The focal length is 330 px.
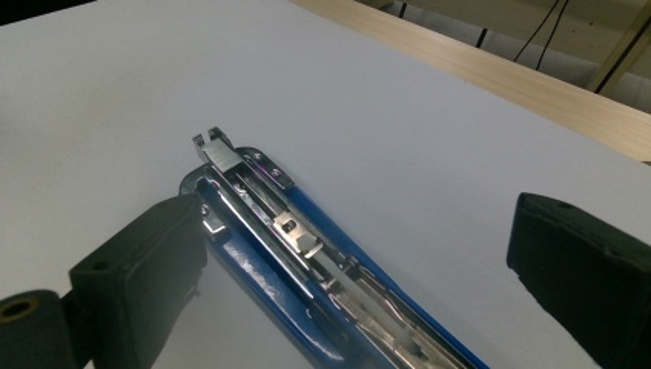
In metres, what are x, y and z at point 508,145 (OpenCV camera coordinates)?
(0.125, -0.026, 0.226)

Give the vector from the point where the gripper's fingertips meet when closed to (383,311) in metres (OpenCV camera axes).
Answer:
(0.012, 0.040, 0.010)

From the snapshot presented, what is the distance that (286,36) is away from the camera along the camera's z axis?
328 millimetres

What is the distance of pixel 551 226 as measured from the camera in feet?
0.26

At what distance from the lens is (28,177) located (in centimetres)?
21.0

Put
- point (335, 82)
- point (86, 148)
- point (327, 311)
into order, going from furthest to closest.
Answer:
point (335, 82), point (86, 148), point (327, 311)

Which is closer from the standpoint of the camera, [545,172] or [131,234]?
[131,234]

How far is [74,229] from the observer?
0.18 metres

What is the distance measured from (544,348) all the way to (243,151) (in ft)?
0.58

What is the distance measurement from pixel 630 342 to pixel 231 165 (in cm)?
15.5

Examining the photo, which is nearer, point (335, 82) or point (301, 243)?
point (301, 243)

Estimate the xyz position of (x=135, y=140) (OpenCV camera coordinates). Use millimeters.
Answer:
(-132, -30, 231)

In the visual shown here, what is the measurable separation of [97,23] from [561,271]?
0.44m

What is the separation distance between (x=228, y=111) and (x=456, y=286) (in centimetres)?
19.4

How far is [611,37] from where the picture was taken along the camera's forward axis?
3.377ft

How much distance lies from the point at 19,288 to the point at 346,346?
0.530 feet

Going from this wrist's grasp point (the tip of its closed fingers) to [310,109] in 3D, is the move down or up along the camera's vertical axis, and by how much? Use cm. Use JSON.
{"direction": "up", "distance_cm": 6.2}

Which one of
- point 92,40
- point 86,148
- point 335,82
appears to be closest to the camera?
point 86,148

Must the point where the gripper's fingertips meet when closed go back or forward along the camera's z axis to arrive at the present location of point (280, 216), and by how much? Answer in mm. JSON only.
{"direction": "forward", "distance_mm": 40}

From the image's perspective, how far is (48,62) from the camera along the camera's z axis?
29.9 cm

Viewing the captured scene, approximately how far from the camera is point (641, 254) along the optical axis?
6.5 centimetres

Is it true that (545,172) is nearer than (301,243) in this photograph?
No

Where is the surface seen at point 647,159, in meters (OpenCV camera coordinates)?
(0.240, -0.018, 0.248)

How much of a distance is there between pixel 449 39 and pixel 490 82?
0.284ft

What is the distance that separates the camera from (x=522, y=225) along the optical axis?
87 millimetres

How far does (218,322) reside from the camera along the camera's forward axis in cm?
15.2

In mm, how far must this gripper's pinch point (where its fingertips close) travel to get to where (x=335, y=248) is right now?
36
